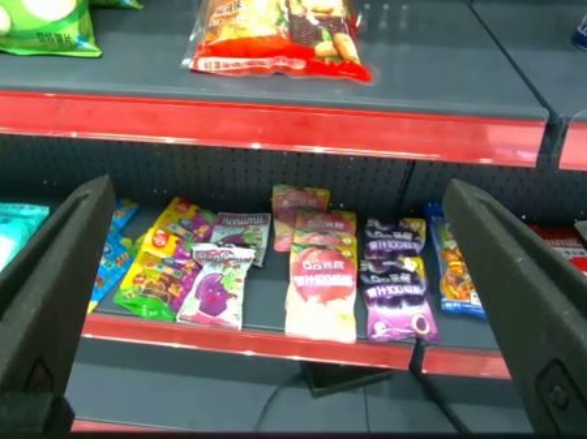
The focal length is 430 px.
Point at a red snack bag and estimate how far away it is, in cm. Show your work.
Location: (274, 26)
Edges: (196, 26), (355, 26)
Span in the image = 355 - 196 = 159 px
Actual span ≈ 15.8 cm
Depth = focal length × actual span / span in the image = 430 × 15.8 / 159 = 42.7 cm
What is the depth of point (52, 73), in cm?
42.4
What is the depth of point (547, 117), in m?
0.38
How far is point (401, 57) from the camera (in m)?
0.46
